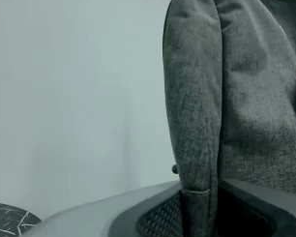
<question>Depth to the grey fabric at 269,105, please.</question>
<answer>94 millimetres</answer>
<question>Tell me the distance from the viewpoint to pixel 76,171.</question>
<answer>834 millimetres</answer>
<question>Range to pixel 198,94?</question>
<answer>89 millimetres</answer>
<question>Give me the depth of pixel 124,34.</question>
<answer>1004 millimetres</answer>
